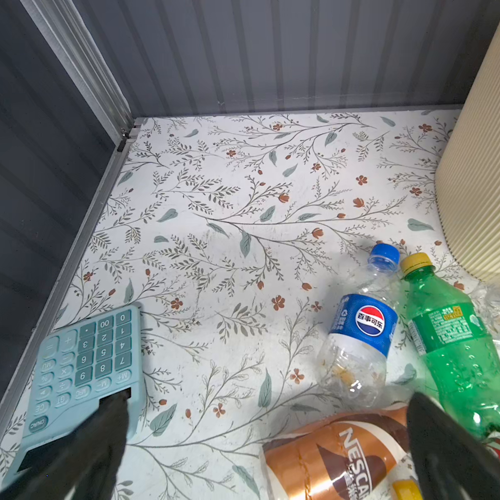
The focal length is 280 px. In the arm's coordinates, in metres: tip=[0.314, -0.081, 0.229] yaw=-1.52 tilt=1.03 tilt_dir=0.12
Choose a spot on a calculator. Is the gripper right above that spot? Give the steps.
Calculator: at (88, 365)
Where the gripper would land: (286, 428)
Error right in the picture ≈ -0.212 m
Error up in the picture ≈ 0.057 m
Picture right, in the arm's axes = (cos(yaw), sin(yaw)) = (cos(-1.52), sin(-1.52)) = (0.051, -0.999)
Picture up, in the arm's axes = (-sin(yaw), cos(yaw)) = (0.999, 0.051)
Move = error right × picture right + error up × picture up = -0.212 × (0.051, -0.999) + 0.057 × (0.999, 0.051) = (0.046, 0.215) m
New position = tip + move = (0.314, -0.081) + (0.046, 0.215) = (0.360, 0.134) m
Distance to move = √(0.046² + 0.215²) = 0.220 m
Lined up (within 0.02 m)? 0.220 ≥ 0.02, so no
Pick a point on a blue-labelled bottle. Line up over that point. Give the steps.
Blue-labelled bottle: at (353, 356)
Where the gripper would land: (286, 428)
Error right in the picture ≈ 0.062 m
Error up in the picture ≈ 0.049 m
Picture right, in the arm's axes = (cos(yaw), sin(yaw)) = (cos(-1.52), sin(-1.52)) = (0.051, -0.999)
Picture up, in the arm's axes = (-sin(yaw), cos(yaw)) = (0.999, 0.051)
Move = error right × picture right + error up × picture up = 0.062 × (0.051, -0.999) + 0.049 × (0.999, 0.051) = (0.052, -0.059) m
New position = tip + move = (0.314, -0.081) + (0.052, -0.059) = (0.366, -0.140) m
Distance to move = √(0.052² + (-0.059)²) = 0.079 m
Already lined up (within 0.02 m)? 0.079 ≥ 0.02, so no
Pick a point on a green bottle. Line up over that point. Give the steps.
Green bottle: at (480, 394)
Where the gripper would land: (286, 428)
Error right in the picture ≈ 0.160 m
Error up in the picture ≈ 0.020 m
Picture right, in the arm's axes = (cos(yaw), sin(yaw)) = (cos(-1.52), sin(-1.52)) = (0.051, -0.999)
Picture up, in the arm's axes = (-sin(yaw), cos(yaw)) = (0.999, 0.051)
Move = error right × picture right + error up × picture up = 0.160 × (0.051, -0.999) + 0.020 × (0.999, 0.051) = (0.028, -0.159) m
New position = tip + move = (0.314, -0.081) + (0.028, -0.159) = (0.342, -0.240) m
Distance to move = √(0.028² + (-0.159)²) = 0.161 m
Already lined up (within 0.02 m)? 0.161 ≥ 0.02, so no
